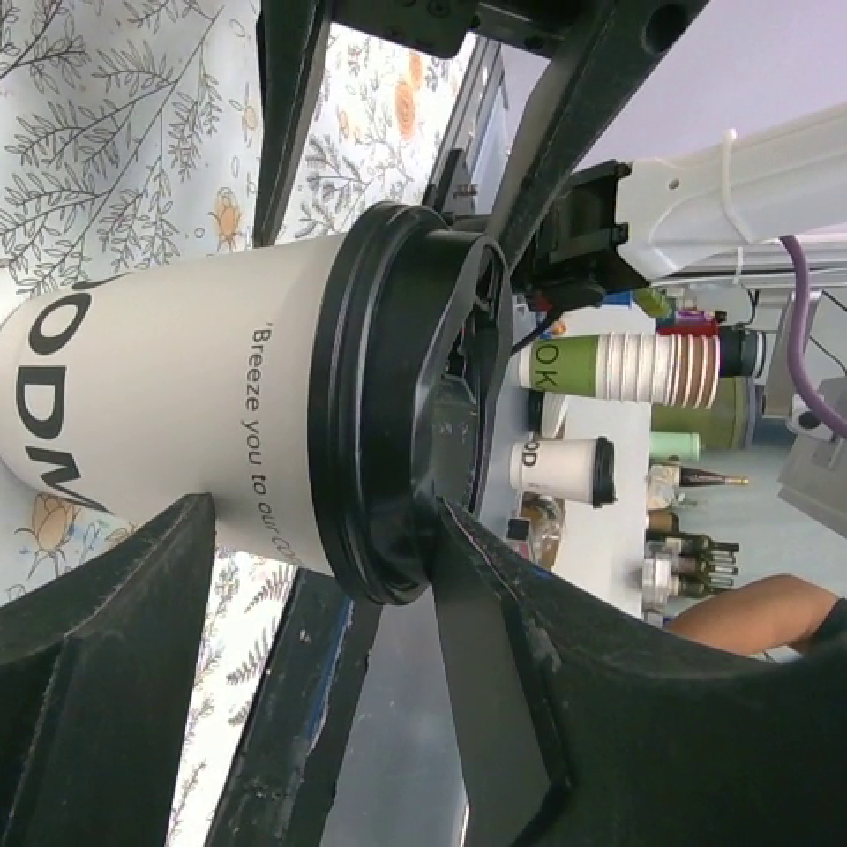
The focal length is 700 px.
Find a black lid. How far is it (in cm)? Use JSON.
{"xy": [412, 281], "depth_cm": 13.0}
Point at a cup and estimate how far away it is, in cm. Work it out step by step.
Position in the image: (572, 468)
Edges: (561, 440), (563, 500)
Apparent size = √((563 − 561)² + (500 − 440)²) = 60 px
Physical size ≈ 7.5 cm
Depth = focal length × physical size / apparent size = 700 × 7.5 / 60 = 87.5 cm
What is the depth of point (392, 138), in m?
0.441
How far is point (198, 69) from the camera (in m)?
0.256
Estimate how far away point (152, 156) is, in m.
0.235
